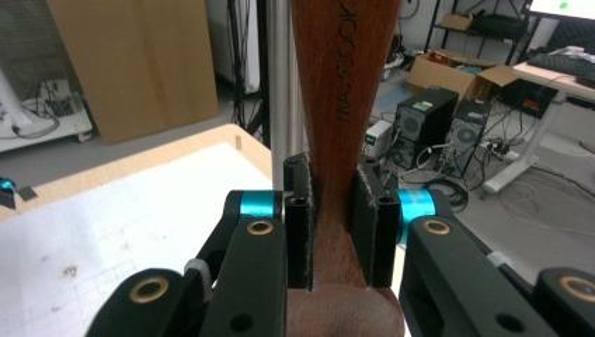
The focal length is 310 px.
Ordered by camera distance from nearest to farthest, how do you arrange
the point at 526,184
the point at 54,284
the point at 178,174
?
the point at 54,284 → the point at 178,174 → the point at 526,184

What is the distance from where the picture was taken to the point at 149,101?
1860mm

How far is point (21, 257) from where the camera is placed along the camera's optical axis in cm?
44.1

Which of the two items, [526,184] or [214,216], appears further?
[526,184]

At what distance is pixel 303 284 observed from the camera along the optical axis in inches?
3.25

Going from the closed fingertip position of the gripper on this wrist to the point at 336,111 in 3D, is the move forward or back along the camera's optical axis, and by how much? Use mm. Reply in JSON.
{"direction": "back", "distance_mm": 36}

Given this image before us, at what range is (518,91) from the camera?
2338 mm

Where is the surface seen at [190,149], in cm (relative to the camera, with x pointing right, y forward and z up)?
(-24.3, 69.1, 4.2)

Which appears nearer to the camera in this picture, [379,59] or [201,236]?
[379,59]

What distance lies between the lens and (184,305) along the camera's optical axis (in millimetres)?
54

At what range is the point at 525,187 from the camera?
159.0 centimetres

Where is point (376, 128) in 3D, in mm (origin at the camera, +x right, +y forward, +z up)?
(457, 1755, 227)

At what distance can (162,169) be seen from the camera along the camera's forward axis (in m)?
0.616

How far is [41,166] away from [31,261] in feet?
5.272

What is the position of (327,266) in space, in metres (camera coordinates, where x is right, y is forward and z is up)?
(0.011, 0.108, -0.035)

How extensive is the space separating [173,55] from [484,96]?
217.2 cm

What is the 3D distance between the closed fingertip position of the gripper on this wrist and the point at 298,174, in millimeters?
24

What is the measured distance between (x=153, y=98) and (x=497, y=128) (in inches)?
90.45

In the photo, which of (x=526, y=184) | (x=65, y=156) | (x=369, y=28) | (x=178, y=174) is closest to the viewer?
(x=369, y=28)

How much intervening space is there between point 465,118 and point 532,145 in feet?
1.382

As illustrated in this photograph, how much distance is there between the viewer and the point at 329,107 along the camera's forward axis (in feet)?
0.250

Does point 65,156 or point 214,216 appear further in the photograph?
point 65,156

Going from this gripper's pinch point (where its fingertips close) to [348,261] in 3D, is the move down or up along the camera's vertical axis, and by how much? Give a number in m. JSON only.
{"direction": "down", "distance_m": 0.026}

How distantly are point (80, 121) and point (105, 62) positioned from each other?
484 millimetres

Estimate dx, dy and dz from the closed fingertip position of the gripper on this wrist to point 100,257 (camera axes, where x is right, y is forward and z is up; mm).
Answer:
(-297, 330, -125)

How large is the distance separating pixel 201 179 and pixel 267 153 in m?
0.160

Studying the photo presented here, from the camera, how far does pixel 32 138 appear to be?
5.634ft
